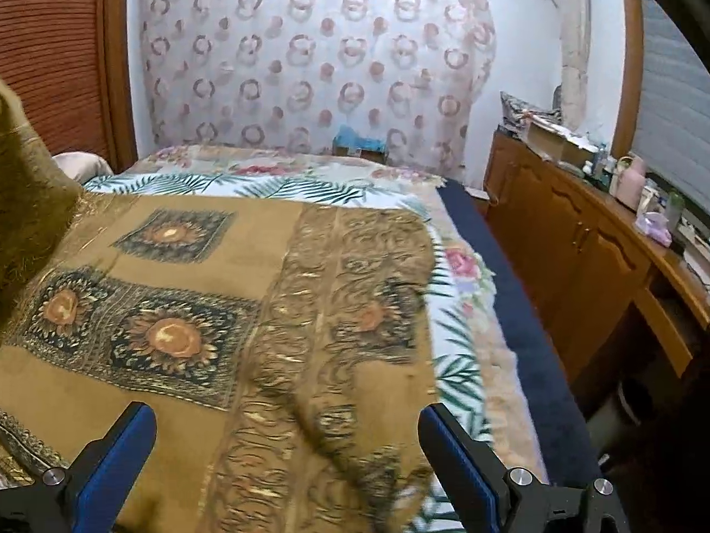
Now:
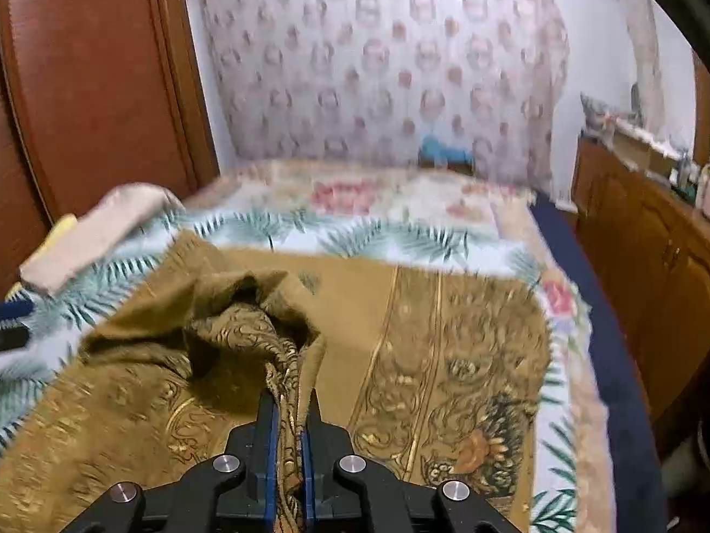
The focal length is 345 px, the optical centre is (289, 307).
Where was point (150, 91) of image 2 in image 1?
[86, 71]
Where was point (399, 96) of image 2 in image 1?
[319, 88]
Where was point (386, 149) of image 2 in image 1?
[301, 138]
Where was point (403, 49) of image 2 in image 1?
[328, 44]
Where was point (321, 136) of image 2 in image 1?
[239, 125]
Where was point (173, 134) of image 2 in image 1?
[101, 115]
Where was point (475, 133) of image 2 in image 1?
[391, 125]
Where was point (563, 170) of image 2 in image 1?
[477, 163]
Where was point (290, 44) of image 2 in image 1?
[220, 34]
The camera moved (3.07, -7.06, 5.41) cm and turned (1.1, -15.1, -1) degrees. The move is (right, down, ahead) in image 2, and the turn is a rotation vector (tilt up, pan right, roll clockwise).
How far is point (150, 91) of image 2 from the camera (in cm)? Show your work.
Same point in image 1: (86, 71)
Lens distortion: too large to triangulate
Depth ≈ 105.0 cm
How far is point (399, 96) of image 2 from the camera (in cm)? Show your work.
Same point in image 1: (319, 88)
Lens distortion: too large to triangulate
Depth ≈ 164.3 cm
